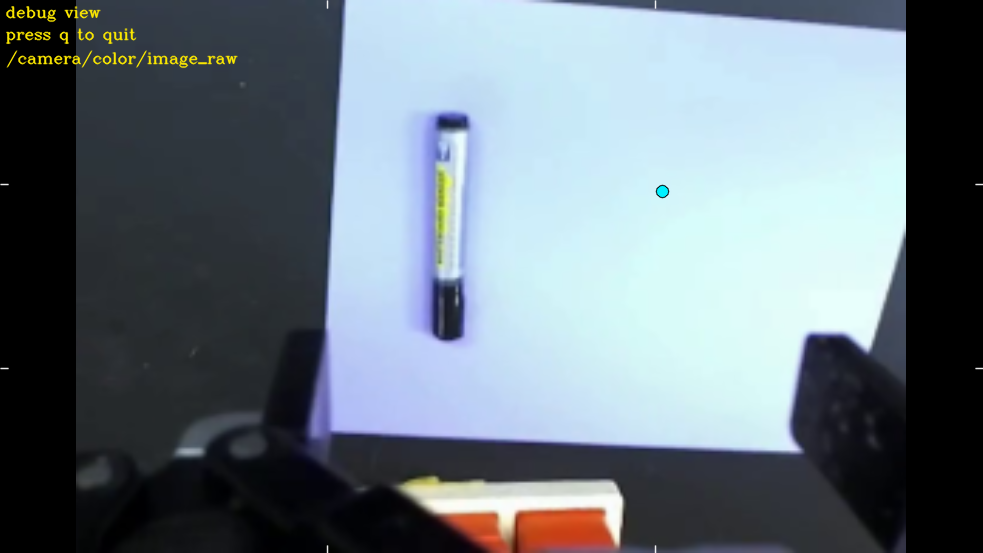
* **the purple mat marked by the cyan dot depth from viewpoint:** 49 cm
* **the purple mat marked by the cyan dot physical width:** 33 cm
